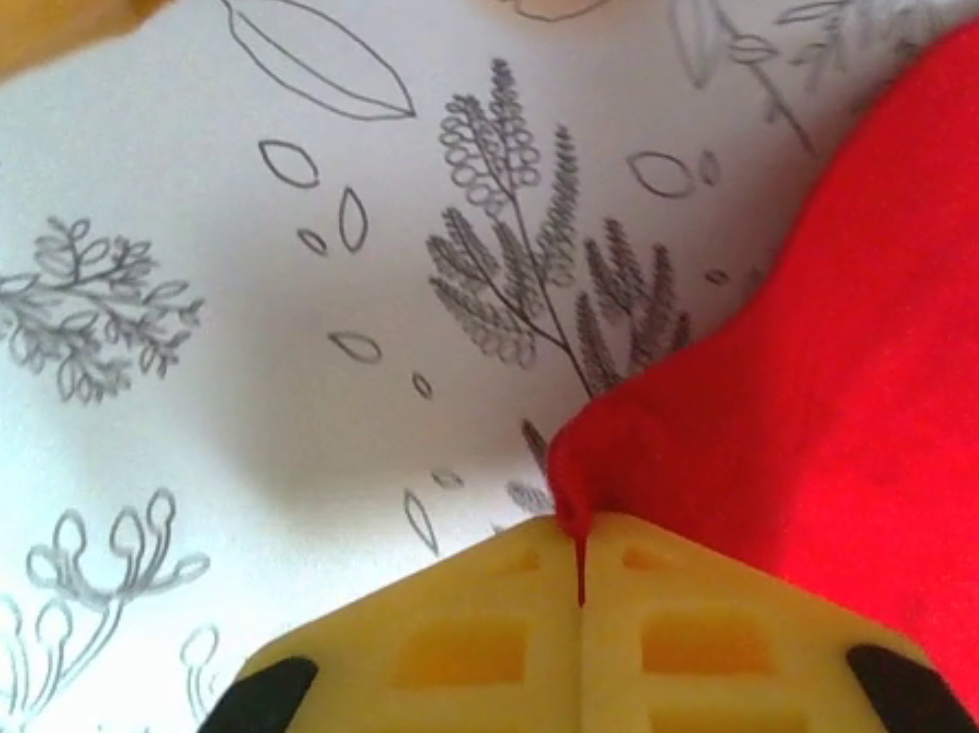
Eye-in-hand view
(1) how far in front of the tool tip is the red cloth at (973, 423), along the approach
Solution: 3.2 centimeters
